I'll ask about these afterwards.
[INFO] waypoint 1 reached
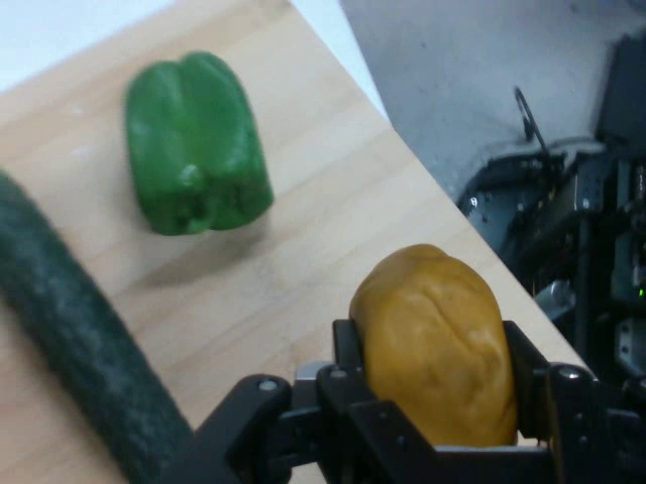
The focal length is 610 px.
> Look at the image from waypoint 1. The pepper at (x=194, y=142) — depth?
271 mm.
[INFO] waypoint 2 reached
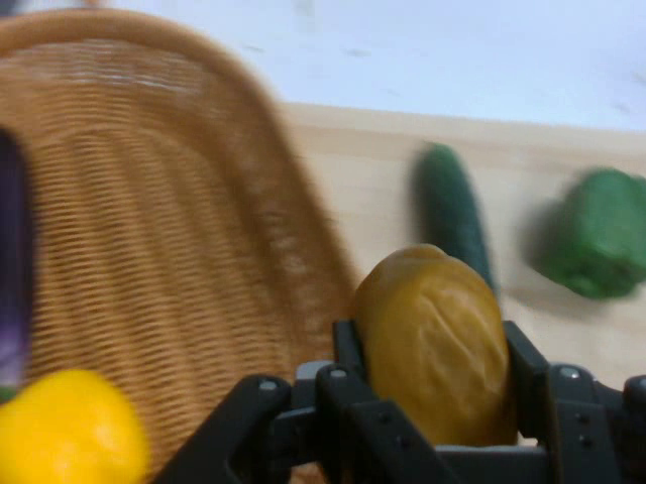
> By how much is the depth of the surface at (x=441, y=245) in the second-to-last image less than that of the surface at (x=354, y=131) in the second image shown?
132 mm.
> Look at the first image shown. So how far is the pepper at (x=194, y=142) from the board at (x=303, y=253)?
87 mm.
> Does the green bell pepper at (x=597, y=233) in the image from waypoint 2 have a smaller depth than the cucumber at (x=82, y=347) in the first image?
No.
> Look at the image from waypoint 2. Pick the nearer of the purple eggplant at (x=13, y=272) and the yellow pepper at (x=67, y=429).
The yellow pepper.
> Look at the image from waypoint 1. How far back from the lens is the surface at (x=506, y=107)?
1031 mm.
